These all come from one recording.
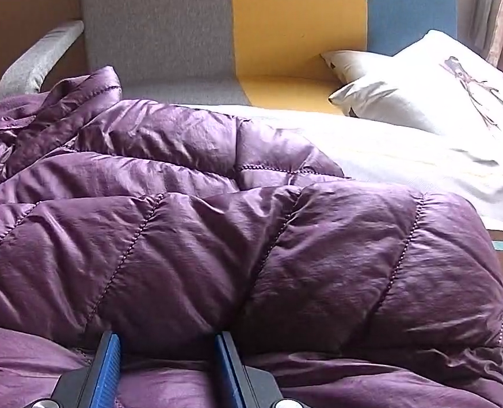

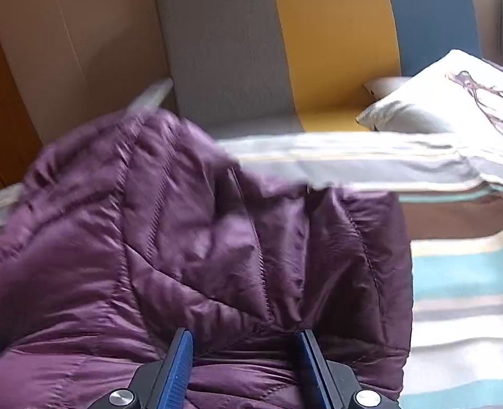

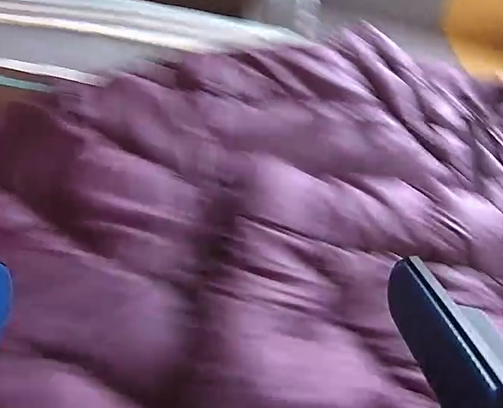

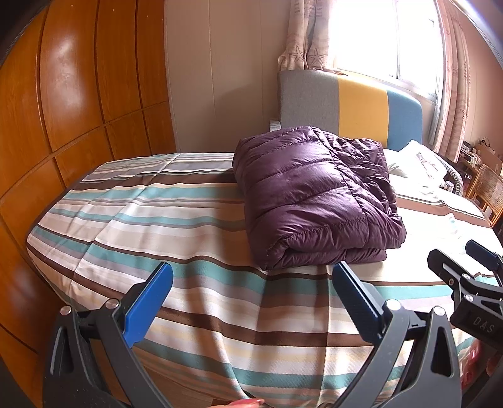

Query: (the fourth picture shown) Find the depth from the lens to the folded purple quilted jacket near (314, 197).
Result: approx. 10.7 in
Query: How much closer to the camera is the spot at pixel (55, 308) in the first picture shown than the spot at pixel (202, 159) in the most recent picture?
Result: 19.9 in
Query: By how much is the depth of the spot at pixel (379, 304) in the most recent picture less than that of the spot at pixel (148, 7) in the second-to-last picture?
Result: 10.9 in
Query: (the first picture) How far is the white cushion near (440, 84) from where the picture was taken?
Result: approx. 22.1 in
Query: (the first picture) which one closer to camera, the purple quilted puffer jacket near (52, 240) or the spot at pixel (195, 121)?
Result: the purple quilted puffer jacket near (52, 240)
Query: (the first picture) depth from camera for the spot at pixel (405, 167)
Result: approx. 9.3 in
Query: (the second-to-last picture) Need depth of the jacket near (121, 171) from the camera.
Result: approx. 7.2 in
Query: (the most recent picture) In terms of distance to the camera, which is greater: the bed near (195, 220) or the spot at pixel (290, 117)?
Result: the spot at pixel (290, 117)
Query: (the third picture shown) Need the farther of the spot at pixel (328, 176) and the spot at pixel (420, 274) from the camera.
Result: the spot at pixel (328, 176)
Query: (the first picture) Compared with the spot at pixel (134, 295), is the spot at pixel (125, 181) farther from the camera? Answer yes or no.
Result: yes
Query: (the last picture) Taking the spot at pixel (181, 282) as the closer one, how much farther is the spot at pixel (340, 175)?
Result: approx. 1.8 in
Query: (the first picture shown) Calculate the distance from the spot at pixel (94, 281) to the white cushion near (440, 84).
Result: approx. 25.9 in
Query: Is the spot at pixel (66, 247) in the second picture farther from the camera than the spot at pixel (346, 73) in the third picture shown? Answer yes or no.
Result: no
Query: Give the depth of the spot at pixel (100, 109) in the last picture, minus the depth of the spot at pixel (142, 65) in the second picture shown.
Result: -21.4 in
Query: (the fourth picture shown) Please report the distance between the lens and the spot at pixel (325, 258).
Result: approx. 10.1 in
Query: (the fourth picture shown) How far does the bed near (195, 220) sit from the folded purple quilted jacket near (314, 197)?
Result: approx. 9.1 in
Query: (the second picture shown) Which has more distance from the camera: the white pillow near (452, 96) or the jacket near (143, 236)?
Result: the white pillow
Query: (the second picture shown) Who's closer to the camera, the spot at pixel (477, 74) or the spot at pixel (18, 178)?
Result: the spot at pixel (477, 74)
